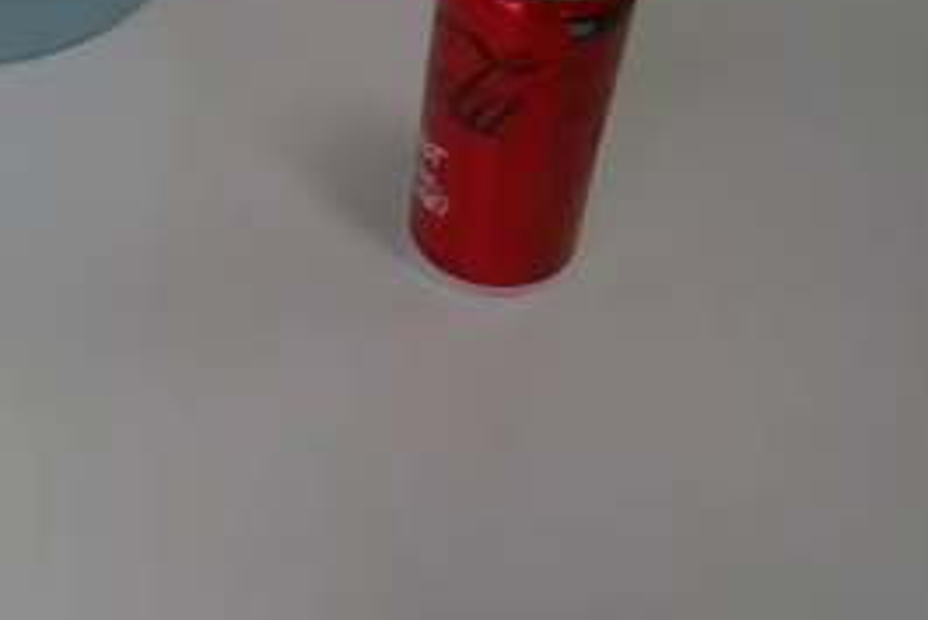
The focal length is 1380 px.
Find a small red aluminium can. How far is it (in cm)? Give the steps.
Pixel: (534, 12)
Edge pixels: (428, 69), (607, 105)
Apparent size = √((607 - 428)² + (105 - 69)²) = 183 px
True size ≈ 4.9 cm
Depth = focal length × true size / apparent size = 1380 × 4.9 / 183 = 37.0 cm
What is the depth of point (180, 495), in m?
0.352
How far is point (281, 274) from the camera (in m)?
0.411
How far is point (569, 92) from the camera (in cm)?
35.7
